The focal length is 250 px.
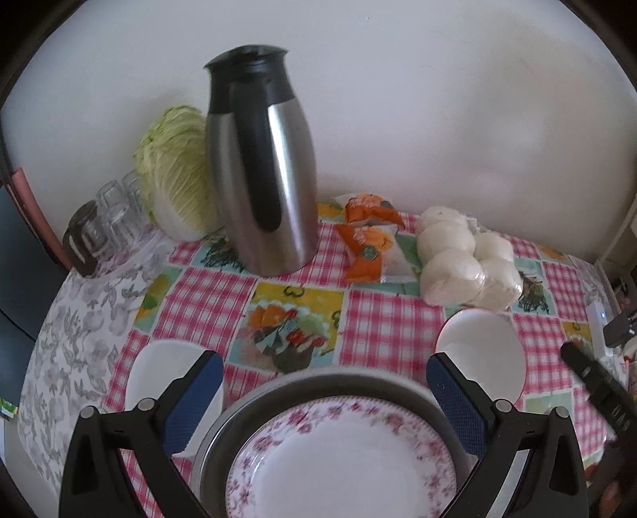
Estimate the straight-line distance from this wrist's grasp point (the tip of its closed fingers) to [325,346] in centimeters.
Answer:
13.6

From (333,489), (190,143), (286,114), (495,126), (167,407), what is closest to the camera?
(167,407)

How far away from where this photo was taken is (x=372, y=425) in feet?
0.588

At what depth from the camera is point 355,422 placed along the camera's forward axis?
0.595 ft

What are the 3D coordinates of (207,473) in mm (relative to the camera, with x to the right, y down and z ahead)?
(-90, 151, 130)

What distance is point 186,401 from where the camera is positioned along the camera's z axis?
7.0cm

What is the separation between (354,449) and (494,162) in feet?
1.518

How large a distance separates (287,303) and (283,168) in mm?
158

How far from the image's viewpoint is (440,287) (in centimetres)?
25.1

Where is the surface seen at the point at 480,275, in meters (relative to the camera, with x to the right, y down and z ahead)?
(0.178, -0.005, 0.235)

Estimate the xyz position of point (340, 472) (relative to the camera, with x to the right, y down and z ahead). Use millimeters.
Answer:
(15, 166, 164)

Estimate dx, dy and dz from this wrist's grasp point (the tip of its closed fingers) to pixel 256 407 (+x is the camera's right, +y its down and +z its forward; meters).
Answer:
(-0.052, 0.066, 0.039)

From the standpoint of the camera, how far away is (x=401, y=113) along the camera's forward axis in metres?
0.294

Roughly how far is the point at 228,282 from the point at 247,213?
113 millimetres

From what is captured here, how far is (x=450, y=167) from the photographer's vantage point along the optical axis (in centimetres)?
34.4

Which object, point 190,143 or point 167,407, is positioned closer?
point 167,407

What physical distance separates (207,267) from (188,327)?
10.0cm

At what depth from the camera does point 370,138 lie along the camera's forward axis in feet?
1.114

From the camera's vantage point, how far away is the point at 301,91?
291 millimetres

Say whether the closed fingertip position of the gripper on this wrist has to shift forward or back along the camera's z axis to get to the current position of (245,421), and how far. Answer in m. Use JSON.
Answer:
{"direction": "forward", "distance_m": 0.032}

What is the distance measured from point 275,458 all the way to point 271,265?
0.732 ft

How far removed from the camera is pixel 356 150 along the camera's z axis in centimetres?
36.1

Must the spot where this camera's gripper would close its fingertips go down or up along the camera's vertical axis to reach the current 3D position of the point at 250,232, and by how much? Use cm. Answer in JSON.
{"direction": "up", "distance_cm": 9.0}

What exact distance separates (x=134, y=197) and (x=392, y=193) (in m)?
0.475

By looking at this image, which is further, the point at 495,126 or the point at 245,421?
the point at 495,126

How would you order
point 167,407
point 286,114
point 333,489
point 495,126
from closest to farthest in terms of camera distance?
point 167,407, point 333,489, point 286,114, point 495,126
